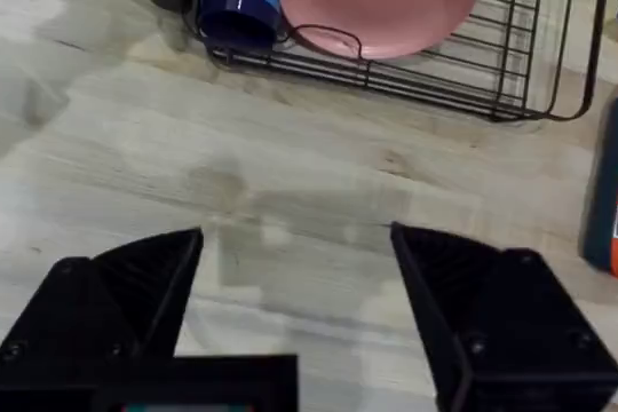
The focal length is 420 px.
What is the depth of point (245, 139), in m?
0.45
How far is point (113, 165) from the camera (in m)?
0.43
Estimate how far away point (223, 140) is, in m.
0.45
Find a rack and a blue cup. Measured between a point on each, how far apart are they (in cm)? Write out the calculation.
Rack: at (481, 74), depth: about 48.5 cm
Blue cup: at (238, 22), depth: about 40.7 cm
Difference in the image plane: about 27.3 cm
Depth difference = 48.5 - 40.7 = 7.8 cm
Straight-line distance = sqrt(difference in the image plane^2 + depth difference^2) = sqrt(27.3^2 + 7.8^2) = 28.4 cm
